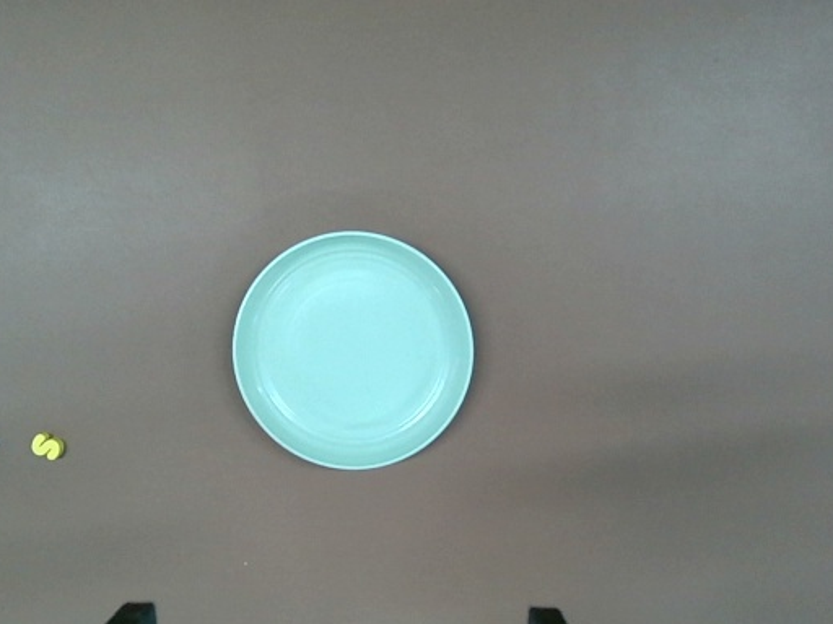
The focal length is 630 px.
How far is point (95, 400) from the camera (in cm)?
55.3
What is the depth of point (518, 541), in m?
0.580
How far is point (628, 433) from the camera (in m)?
0.560
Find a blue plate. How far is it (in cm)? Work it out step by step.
Location: (350, 332)
Endpoints: (233, 351), (472, 351)
Size in the image = 472 − 233 = 239 px
Actual size ≈ 19.8 cm
Distance = focal length × actual size ÷ size in the image = 630 × 19.8 ÷ 239 = 52.2 cm
